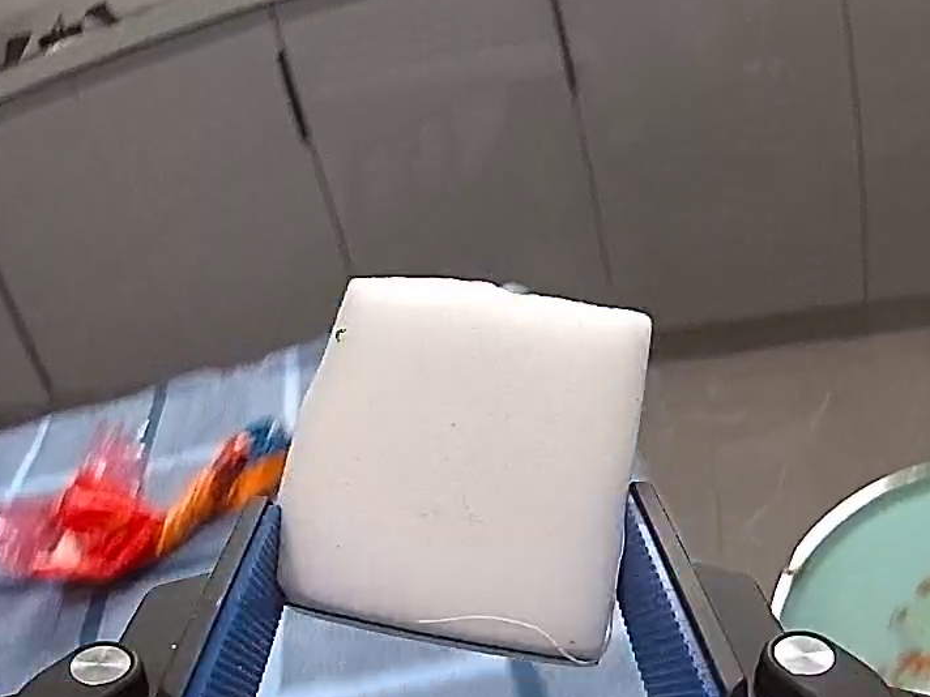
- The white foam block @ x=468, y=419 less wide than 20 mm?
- No
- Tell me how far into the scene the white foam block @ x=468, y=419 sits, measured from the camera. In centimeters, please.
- 12.0 cm from the camera.
